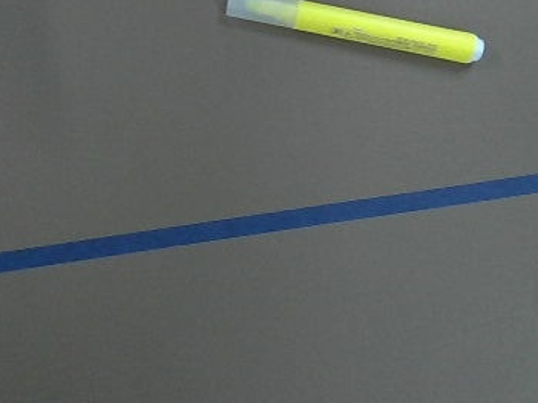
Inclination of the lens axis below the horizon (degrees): 85°
